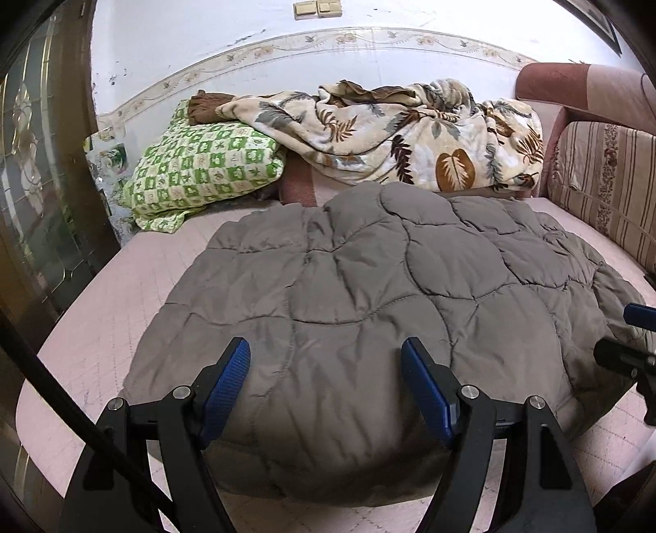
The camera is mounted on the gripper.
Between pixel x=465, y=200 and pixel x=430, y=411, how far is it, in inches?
~11.1in.

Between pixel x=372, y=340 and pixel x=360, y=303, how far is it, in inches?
~1.2in.

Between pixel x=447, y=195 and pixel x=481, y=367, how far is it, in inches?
~23.3in.

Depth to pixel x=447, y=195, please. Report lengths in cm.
~59.0cm.

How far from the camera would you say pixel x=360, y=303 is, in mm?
~166mm.

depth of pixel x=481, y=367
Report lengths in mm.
~110mm.

